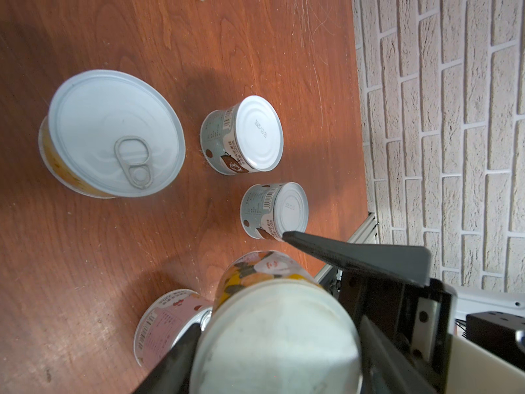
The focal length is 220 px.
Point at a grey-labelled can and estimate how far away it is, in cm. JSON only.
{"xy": [275, 207], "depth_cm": 26.4}
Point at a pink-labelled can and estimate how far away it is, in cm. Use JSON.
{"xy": [181, 308], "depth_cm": 19.9}
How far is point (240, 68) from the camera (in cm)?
29.8
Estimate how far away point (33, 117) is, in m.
0.155
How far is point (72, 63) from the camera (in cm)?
17.0
